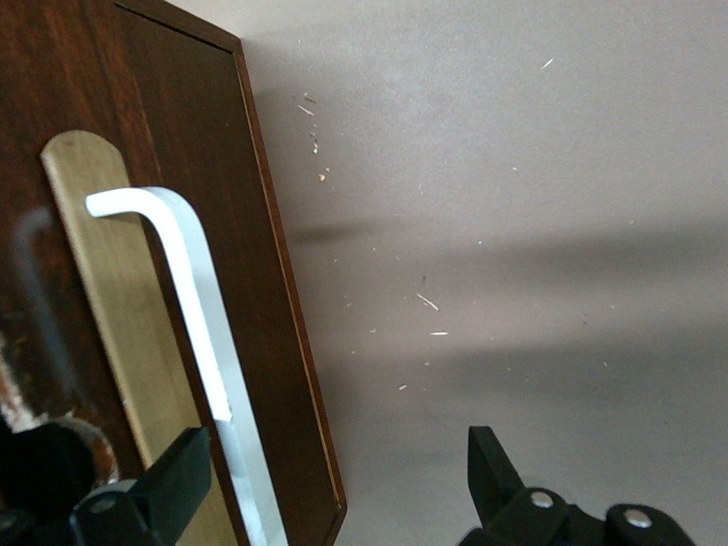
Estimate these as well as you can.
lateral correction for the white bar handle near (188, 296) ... 0.052 meters left
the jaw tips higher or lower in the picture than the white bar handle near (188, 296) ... lower
